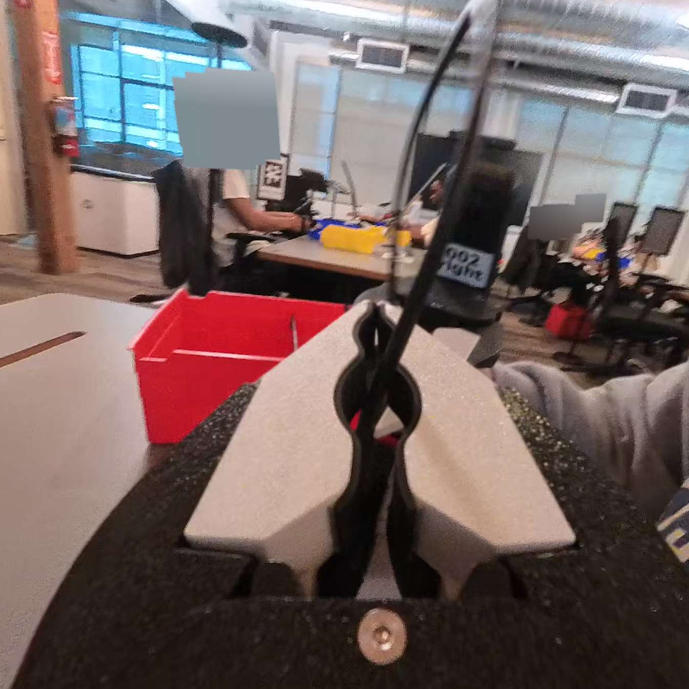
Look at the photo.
[INFO] camera range to the red bin at (215, 362) (m): 0.38
[INFO] camera range to the spot at (194, 468) (m): 0.08
[INFO] camera range to the spot at (119, 252) (m): 4.35
[INFO] camera range to the spot at (155, 108) (m): 5.21
[INFO] camera range to the spot at (446, 37) (m): 4.62
[INFO] camera range to the spot at (586, 489) (m): 0.07
[INFO] camera range to the spot at (344, 227) (m): 2.32
[INFO] d(the spot at (344, 227), the red bin at (215, 362)) (m): 2.06
